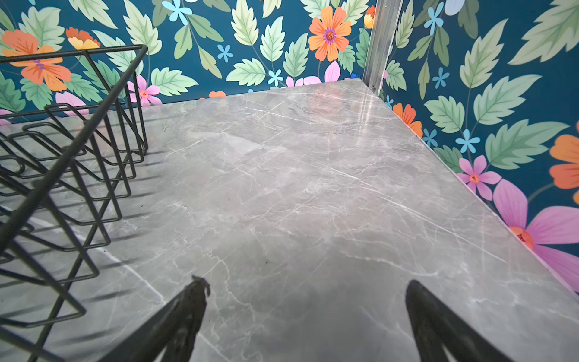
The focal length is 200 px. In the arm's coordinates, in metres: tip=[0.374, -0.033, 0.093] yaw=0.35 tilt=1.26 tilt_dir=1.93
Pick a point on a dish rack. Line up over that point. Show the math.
Dish rack: at (71, 157)
Going straight down, the gripper lands at: (304, 329)
Gap right in the image ≈ -0.124 m
Gap up in the image ≈ 0.055 m
Image right, in the arm's axes = (cos(yaw), sin(yaw)) = (cos(0.35), sin(0.35)) = (0.939, 0.343)
Image up, in the arm's axes = (-sin(yaw), cos(yaw)) = (-0.343, 0.939)
Move = gap right × image right + gap up × image up = -0.124 × (0.939, 0.343) + 0.055 × (-0.343, 0.939) = (-0.135, 0.009) m
Target = tip + move = (0.374, -0.033) + (-0.135, 0.009) = (0.239, -0.024) m
Length of the move = √((-0.135)² + 0.009²) = 0.135 m
Lined up before moving (within 0.02 m)? 0.135 ≥ 0.02, so no
